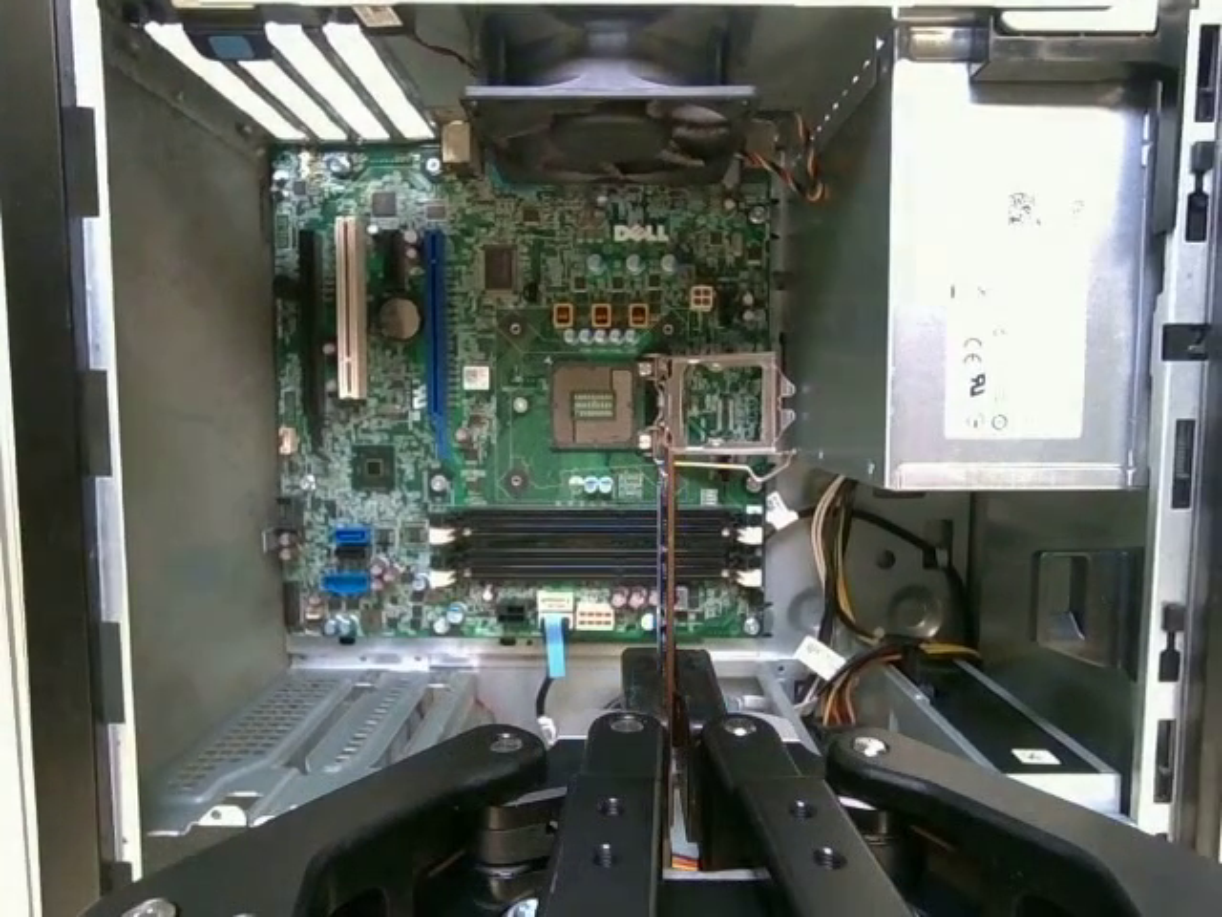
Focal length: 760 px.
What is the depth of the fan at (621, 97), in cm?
23.0
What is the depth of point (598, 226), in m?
0.366
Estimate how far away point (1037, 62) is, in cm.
21.4
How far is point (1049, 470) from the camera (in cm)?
23.3
